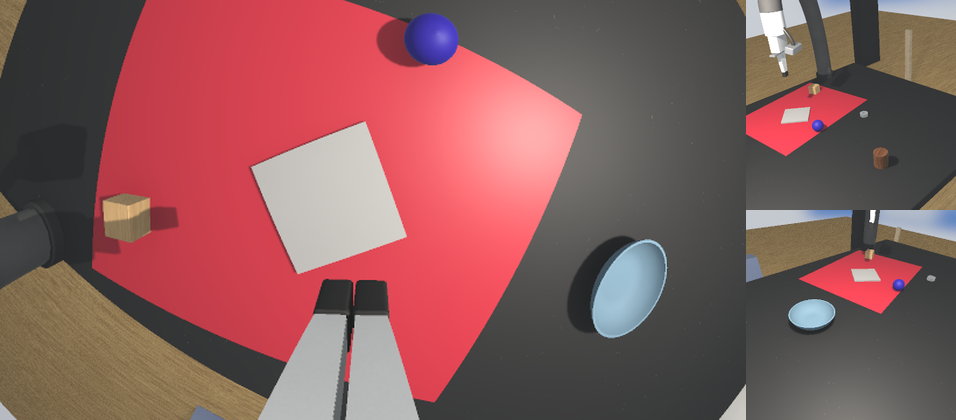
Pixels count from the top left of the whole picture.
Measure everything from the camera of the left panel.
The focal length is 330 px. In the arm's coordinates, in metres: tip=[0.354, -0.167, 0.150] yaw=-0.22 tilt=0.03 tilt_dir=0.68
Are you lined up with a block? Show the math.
Block: at (126, 217)
Spot straight below the gripper: (362, 193)
Gap right in the image ~ -0.219 m
Gap up in the image ~ -0.017 m
Image right, in the arm's axes = (cos(yaw), sin(yaw)) = (cos(-0.22), sin(-0.22)) = (0.976, -0.218)
Image up, in the arm's axes = (-sin(yaw), cos(yaw)) = (0.218, 0.976)
Move = gap right * image right + gap up * image up = -0.219 * (0.976, -0.218) + (-0.017) * (0.218, 0.976) = (-0.217, 0.031) m
Goal = tip + move = (0.354, -0.167) + (-0.217, 0.031) = (0.137, -0.136) m
Length of the move = sqrt((-0.217)**2 + 0.031**2) = 0.219 m
Lined up (within 0.02 m)? 0.219 >= 0.02, so no
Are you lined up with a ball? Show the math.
Ball: at (430, 38)
Spot straight below the gripper: (362, 193)
Gap right in the image ~ 0.048 m
Gap up in the image ~ 0.121 m
Image right, in the arm's axes = (cos(yaw), sin(yaw)) = (cos(-0.22), sin(-0.22)) = (0.976, -0.218)
Image up, in the arm's axes = (-sin(yaw), cos(yaw)) = (0.218, 0.976)
Move = gap right * image right + gap up * image up = 0.048 * (0.976, -0.218) + 0.121 * (0.218, 0.976) = (0.073, 0.108) m
Goal = tip + move = (0.354, -0.167) + (0.073, 0.108) = (0.427, -0.059) m
Length of the move = sqrt(0.073**2 + 0.108**2) = 0.130 m
Lined up (within 0.02 m)? 0.130 >= 0.02, so no
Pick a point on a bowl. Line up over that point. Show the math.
Bowl: at (629, 287)
Spot straight below the gripper: (362, 193)
Gap right in the image ~ 0.321 m
Gap up in the image ~ -0.107 m
Image right, in the arm's axes = (cos(yaw), sin(yaw)) = (cos(-0.22), sin(-0.22)) = (0.976, -0.218)
Image up, in the arm's axes = (-sin(yaw), cos(yaw)) = (0.218, 0.976)
Move = gap right * image right + gap up * image up = 0.321 * (0.976, -0.218) + (-0.107) * (0.218, 0.976) = (0.290, -0.174) m
Goal = tip + move = (0.354, -0.167) + (0.290, -0.174) = (0.644, -0.341) m
Length of the move = sqrt(0.290**2 + (-0.174)**2) = 0.338 m
Lined up before moving (within 0.02 m)? 0.338 >= 0.02, so no
